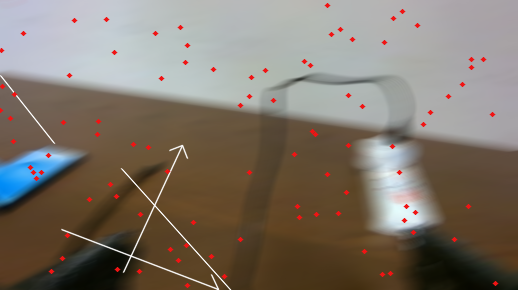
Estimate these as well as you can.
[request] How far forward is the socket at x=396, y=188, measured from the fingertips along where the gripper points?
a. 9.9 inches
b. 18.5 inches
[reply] a. 9.9 inches
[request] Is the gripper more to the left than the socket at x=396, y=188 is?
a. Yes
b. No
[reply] a. Yes
